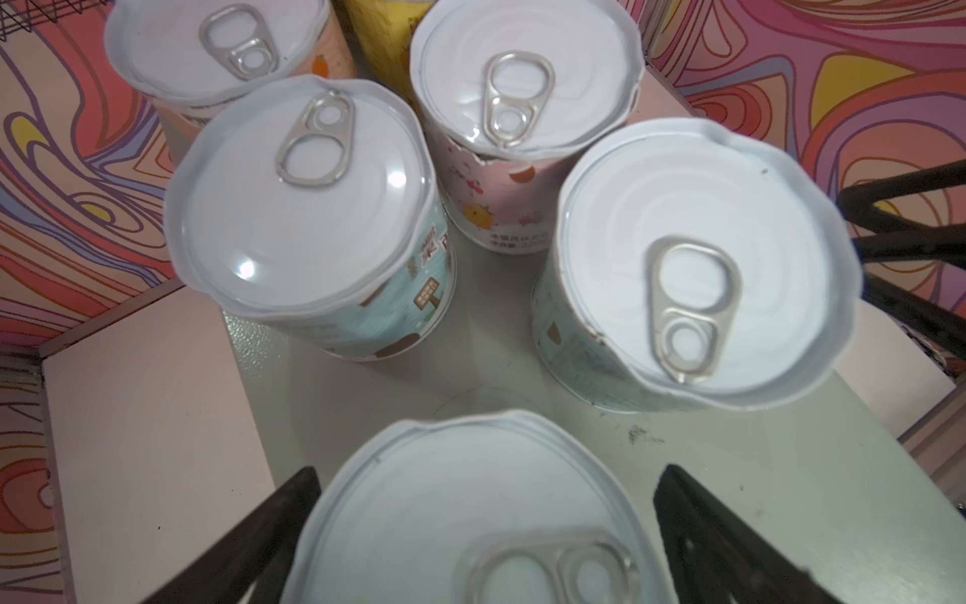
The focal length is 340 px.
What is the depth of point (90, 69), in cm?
34.0
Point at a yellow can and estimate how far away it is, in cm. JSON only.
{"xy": [384, 34], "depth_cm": 13.4}
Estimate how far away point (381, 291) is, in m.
0.093
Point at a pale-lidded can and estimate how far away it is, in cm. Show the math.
Pixel: (307, 233)
Endpoints: (172, 258), (437, 193)
Apparent size = √((437 − 172)² + (258 − 193)²) = 273 px
True size ≈ 7.2 cm
Depth = focal length × true size / apparent size = 340 × 7.2 / 273 = 9.0 cm
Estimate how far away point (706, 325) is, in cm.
8.2
